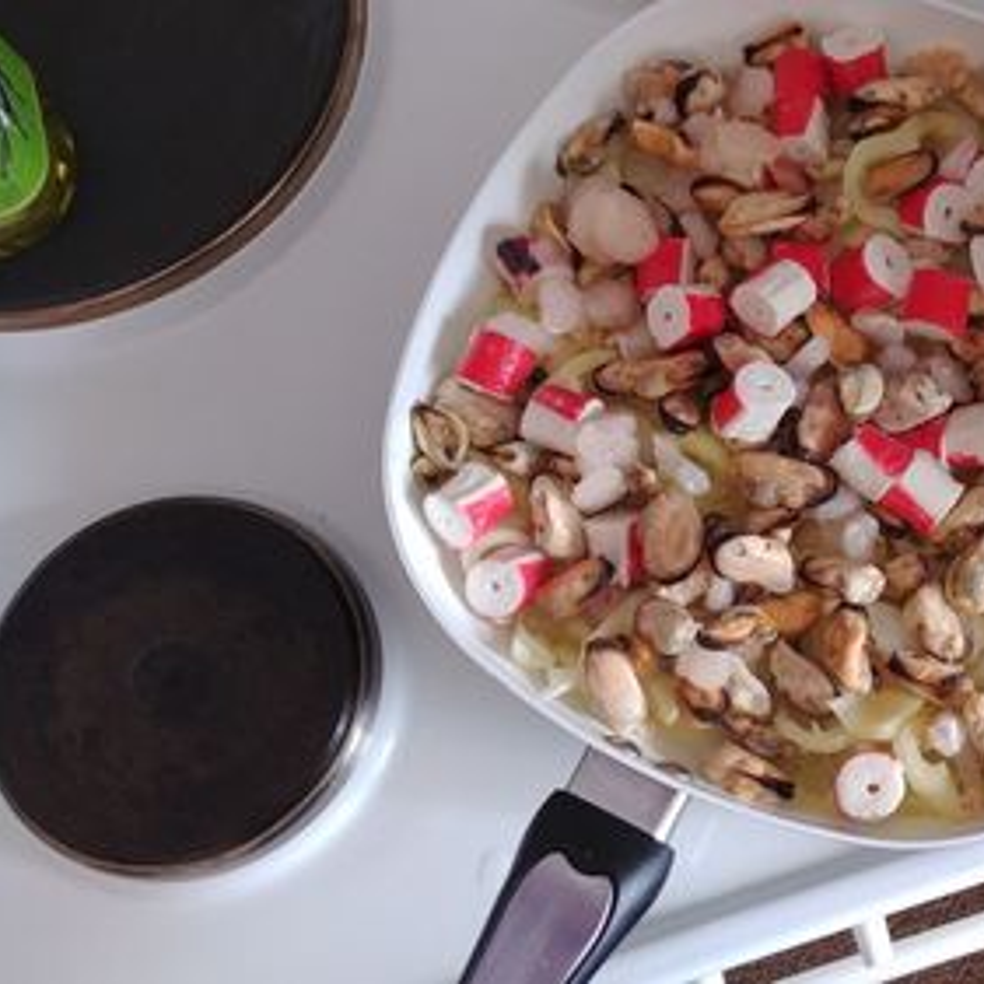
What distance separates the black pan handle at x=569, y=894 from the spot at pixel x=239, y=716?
12.9 cm.
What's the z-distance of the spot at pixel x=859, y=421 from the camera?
82.6 cm.
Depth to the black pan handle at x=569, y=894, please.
79.3 cm.
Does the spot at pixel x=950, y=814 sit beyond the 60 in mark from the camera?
No.
